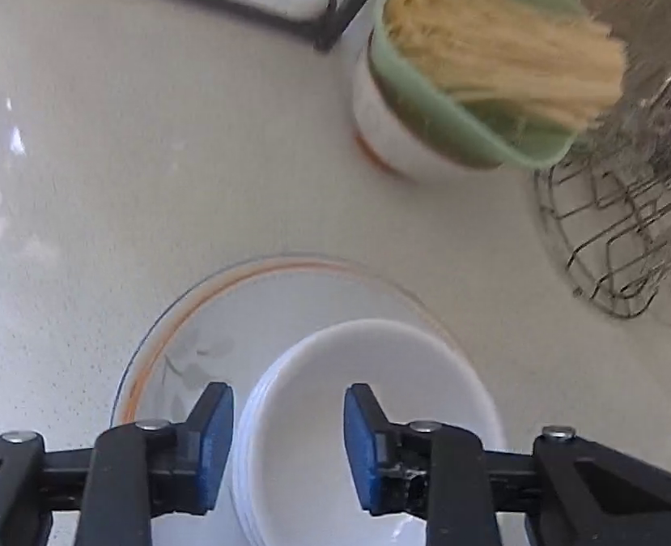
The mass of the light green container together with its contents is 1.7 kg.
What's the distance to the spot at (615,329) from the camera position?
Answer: 46.9 cm
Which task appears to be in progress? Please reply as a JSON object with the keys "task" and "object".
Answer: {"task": "picking up or placing", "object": "white bowl"}
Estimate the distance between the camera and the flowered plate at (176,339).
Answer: 24.5 cm
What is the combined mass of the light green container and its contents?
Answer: 1.7 kg
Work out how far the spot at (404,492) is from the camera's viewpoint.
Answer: 10.6 cm
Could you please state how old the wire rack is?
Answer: The age of the wire rack cannot be determined from the photo.
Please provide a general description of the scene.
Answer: A gripper with two blue-tipped fingers is positioned over white, round dishware resting on a decorated plate on a pale countertop. Beyond it stands a light green container holding a bundle of thin, yellowish strands, with a metal wire rack to the right.
